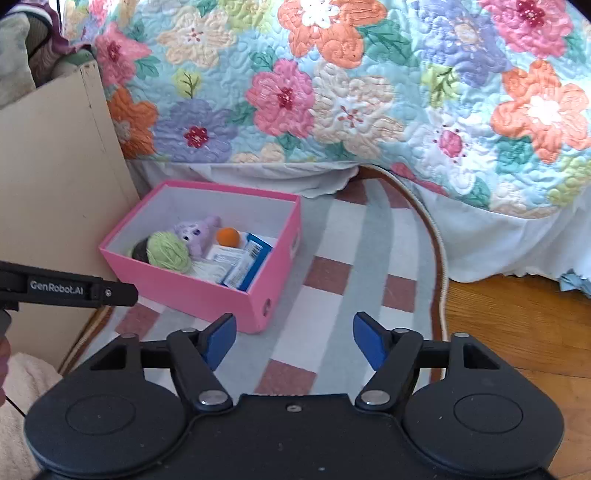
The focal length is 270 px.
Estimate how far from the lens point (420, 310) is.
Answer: I'd say 405 millimetres.
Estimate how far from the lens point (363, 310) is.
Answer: The camera is 411 millimetres from point (363, 310).
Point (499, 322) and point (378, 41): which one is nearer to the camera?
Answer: Point (378, 41), I think.
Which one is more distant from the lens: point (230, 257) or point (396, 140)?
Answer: Point (230, 257) is more distant.
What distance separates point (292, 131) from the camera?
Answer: Estimated at 462 millimetres.
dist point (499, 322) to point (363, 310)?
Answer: I'd say 262 millimetres.
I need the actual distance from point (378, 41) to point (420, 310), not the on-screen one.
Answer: That's roughly 404 millimetres.
